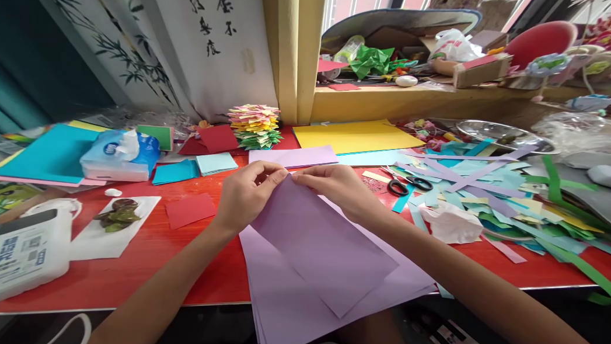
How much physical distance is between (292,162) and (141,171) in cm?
30.8

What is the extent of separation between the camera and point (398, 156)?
1.520 ft

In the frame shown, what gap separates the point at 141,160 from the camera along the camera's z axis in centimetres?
35.0

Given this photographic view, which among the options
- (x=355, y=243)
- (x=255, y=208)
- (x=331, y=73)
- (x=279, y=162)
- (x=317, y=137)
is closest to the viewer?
(x=255, y=208)

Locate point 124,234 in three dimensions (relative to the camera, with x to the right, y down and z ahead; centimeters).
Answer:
(-28.5, 12.9, 26.6)

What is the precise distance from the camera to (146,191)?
1.143ft

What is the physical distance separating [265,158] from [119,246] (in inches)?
12.71

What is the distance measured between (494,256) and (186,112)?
779 mm

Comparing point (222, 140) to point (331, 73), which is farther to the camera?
point (331, 73)

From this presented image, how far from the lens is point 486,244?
272 mm

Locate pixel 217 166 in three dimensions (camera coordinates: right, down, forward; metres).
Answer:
(-0.200, -0.018, 0.412)

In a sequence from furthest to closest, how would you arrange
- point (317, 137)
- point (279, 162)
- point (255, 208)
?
1. point (317, 137)
2. point (279, 162)
3. point (255, 208)

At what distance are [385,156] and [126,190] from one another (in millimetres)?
574

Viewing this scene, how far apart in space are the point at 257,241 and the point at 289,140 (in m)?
0.372

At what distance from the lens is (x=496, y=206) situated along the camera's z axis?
0.310 m

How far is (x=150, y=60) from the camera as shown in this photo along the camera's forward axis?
437 mm

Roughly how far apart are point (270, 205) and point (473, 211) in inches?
13.00

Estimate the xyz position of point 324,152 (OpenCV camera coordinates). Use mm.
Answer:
(45, -63, 464)

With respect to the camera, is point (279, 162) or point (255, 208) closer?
point (255, 208)

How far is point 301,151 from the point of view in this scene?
0.462 meters

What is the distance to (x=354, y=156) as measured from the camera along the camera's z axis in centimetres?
45.8

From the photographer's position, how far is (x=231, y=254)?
0.243 meters
